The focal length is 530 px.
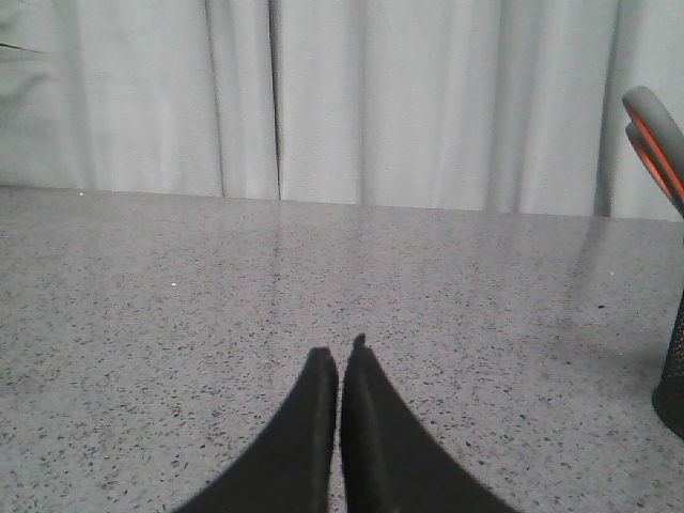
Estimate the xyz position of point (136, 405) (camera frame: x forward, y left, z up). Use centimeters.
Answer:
(27.2, 10.6, -8.7)

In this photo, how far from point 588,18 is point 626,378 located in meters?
0.443

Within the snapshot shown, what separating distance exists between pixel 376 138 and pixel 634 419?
1.517 ft

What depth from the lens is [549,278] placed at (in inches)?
18.24

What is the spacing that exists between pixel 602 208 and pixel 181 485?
0.631m

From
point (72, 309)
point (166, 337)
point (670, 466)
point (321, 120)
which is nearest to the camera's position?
point (670, 466)

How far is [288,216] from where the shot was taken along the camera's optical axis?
0.603 meters

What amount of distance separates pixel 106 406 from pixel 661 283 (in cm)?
44.5

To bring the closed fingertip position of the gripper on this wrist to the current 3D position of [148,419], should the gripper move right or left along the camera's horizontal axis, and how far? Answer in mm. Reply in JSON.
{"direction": "left", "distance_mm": 96}

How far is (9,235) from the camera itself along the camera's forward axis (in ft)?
1.646

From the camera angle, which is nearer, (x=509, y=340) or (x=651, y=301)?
(x=509, y=340)

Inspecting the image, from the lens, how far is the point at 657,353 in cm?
34.8

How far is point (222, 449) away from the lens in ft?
0.804

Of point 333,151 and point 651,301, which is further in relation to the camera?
point 333,151

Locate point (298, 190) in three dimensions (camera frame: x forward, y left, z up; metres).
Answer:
(0.667, 0.056, 0.057)

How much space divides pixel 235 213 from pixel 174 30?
0.728ft

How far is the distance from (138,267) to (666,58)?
2.013ft

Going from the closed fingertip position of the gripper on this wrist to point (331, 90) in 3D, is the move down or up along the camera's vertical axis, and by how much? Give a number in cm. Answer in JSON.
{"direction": "up", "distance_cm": 20.5}

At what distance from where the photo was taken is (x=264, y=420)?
0.868 ft

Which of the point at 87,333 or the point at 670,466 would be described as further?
the point at 87,333

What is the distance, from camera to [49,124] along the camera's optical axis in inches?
25.72

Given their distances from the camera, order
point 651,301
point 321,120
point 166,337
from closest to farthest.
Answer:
1. point 166,337
2. point 651,301
3. point 321,120

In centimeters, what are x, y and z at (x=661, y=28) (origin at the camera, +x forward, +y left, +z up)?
(60.5, -36.2, 23.6)

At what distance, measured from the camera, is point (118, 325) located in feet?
1.148

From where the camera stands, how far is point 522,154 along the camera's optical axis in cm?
66.2

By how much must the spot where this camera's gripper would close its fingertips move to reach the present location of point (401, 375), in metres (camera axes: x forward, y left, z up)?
(0.192, -0.035, -0.049)

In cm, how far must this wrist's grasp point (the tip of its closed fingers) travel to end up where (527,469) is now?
16.8
